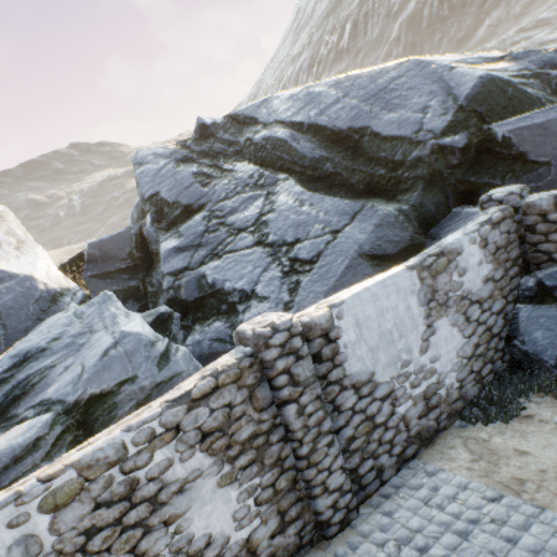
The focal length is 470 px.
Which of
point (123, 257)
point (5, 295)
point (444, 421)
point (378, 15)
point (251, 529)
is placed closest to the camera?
point (251, 529)

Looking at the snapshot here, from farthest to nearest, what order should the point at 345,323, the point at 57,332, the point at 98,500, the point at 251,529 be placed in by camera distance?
the point at 57,332 → the point at 345,323 → the point at 251,529 → the point at 98,500

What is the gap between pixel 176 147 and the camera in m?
16.9

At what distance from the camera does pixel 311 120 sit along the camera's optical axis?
46.5 ft

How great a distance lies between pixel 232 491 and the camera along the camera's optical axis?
561 centimetres

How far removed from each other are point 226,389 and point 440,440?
428 centimetres

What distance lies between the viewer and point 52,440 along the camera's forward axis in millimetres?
7464

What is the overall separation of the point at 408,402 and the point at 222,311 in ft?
17.0

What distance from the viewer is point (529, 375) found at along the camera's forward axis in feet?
28.8

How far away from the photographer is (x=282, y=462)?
605cm

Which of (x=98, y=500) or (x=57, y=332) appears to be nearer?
(x=98, y=500)

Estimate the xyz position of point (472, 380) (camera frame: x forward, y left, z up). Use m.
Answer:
(8.51, -3.44, -1.84)

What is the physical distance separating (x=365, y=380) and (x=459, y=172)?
6868 mm

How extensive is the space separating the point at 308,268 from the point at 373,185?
384 cm

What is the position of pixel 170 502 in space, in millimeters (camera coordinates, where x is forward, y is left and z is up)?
(5139, 1248, -2575)

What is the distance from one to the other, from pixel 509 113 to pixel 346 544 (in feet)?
37.4

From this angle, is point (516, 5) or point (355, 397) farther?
point (516, 5)

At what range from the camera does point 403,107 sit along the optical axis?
1312 centimetres

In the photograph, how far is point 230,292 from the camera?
10900 millimetres

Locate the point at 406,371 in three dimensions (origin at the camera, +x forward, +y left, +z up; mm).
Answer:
(7489, -2007, -1492)

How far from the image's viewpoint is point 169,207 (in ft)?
48.4

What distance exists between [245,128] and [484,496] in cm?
1292

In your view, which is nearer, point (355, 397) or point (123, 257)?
point (355, 397)
